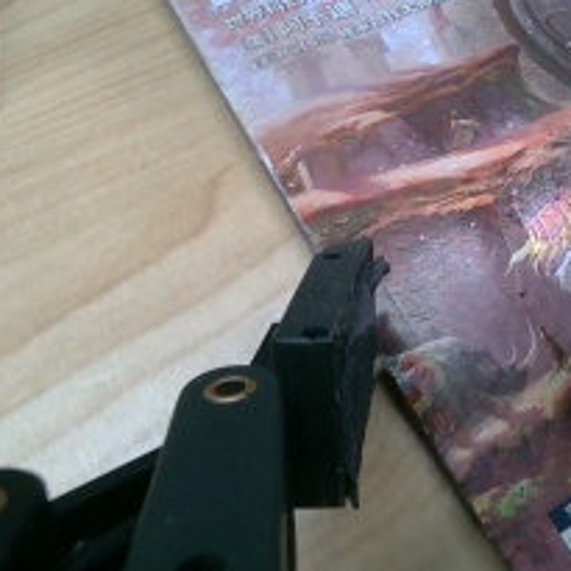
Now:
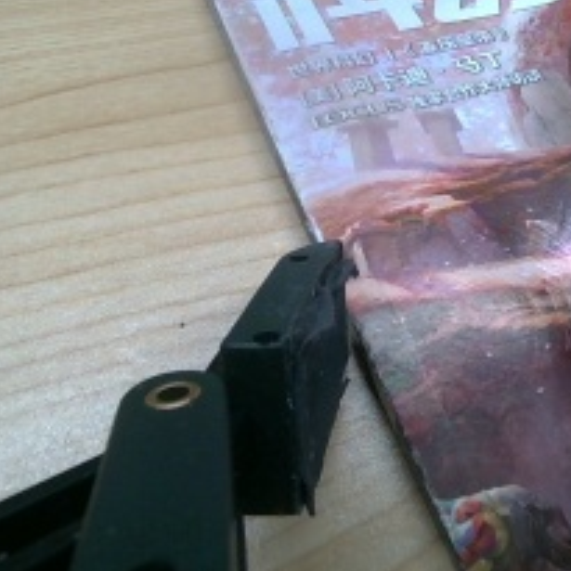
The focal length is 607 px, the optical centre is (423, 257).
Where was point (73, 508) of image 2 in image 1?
on the gripper
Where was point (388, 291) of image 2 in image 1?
moved
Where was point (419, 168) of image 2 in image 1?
moved
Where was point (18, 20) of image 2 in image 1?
out of view
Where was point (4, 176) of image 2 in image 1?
out of view
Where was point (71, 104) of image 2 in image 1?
out of view
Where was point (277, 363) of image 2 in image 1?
on the gripper
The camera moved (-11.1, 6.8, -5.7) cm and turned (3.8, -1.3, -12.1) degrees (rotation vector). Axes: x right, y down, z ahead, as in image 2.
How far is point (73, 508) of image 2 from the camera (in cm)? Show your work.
Same point in image 1: it moves with the camera, so can't triangulate
Estimated depth ≈ 6.0 cm
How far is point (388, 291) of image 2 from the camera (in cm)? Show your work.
Same point in image 1: it moved, so can't triangulate
Estimated depth ≈ 11.4 cm
